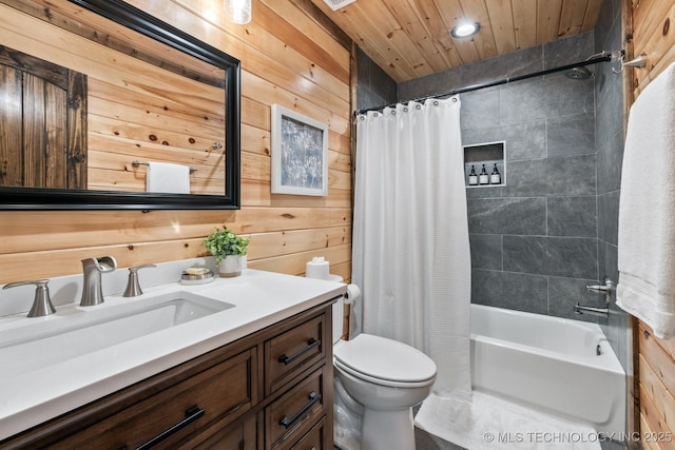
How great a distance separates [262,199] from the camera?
1.53 m

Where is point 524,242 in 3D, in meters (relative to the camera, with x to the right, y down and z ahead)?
(1.46, 0.14, 2.38)

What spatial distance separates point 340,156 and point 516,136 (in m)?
1.43

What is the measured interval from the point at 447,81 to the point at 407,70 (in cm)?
38

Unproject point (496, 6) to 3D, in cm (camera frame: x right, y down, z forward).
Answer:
(97, -133, 186)

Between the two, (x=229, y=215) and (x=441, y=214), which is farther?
(x=441, y=214)

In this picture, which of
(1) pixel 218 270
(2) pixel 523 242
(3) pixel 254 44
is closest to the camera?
(1) pixel 218 270

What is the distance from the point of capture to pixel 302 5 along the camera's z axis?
1782 millimetres

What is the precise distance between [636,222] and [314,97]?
63.6 inches

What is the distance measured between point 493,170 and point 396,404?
1999 mm

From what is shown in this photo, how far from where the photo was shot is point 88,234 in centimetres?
94

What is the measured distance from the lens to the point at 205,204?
4.05 feet

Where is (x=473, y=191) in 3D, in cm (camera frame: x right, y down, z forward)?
(116, -29, 261)

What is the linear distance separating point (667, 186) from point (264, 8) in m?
1.76

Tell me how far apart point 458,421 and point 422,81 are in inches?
106

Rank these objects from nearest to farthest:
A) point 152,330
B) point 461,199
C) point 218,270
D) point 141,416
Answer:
point 141,416 < point 152,330 < point 218,270 < point 461,199

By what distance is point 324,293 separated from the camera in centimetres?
101

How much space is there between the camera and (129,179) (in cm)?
102

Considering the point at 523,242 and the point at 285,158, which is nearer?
the point at 285,158

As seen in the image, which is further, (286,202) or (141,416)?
(286,202)

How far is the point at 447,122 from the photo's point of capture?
75.8 inches

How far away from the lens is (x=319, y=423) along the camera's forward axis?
1.04 metres

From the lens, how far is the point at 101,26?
3.13 ft
